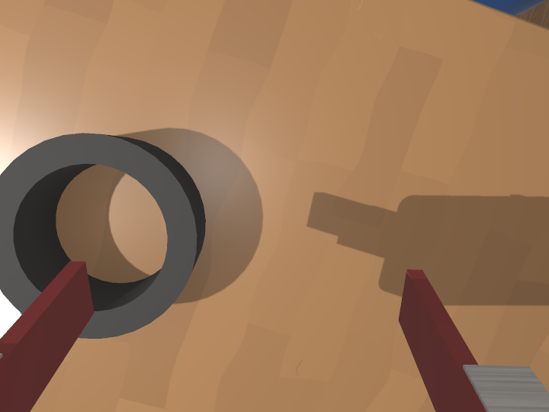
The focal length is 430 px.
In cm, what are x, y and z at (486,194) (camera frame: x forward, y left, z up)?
(27.7, -13.7, 0.8)

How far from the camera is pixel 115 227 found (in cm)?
26.4

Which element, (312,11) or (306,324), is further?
(306,324)

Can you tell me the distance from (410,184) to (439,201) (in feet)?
0.073

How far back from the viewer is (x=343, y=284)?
0.912 feet

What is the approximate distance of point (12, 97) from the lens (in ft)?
0.821

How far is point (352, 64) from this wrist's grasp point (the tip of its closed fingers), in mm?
174

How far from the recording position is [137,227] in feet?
0.868

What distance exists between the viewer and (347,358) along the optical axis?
0.284 meters

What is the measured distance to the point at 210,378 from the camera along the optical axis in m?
0.280

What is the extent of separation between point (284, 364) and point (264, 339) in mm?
22

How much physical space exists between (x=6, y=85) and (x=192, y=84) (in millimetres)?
108

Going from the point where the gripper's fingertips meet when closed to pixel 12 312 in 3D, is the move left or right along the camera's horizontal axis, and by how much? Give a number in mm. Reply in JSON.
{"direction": "left", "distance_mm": 149}

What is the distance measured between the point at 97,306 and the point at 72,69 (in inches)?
5.43

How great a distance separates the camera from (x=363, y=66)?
0.857 feet

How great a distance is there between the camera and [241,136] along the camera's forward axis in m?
0.262

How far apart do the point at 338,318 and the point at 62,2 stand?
0.254m

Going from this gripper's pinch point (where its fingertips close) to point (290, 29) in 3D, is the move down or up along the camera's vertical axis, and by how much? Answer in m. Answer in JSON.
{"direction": "up", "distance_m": 0.134}

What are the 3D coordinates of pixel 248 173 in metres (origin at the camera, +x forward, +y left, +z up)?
(0.265, 0.016, 0.020)

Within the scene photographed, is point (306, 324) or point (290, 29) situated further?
point (306, 324)

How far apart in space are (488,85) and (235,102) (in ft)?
0.519

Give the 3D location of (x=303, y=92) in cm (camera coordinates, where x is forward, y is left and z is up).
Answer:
(26.1, -1.7, 6.9)

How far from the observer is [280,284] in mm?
275

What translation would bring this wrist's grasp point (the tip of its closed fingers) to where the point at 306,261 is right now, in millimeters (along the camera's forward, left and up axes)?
(132, -30, -8)
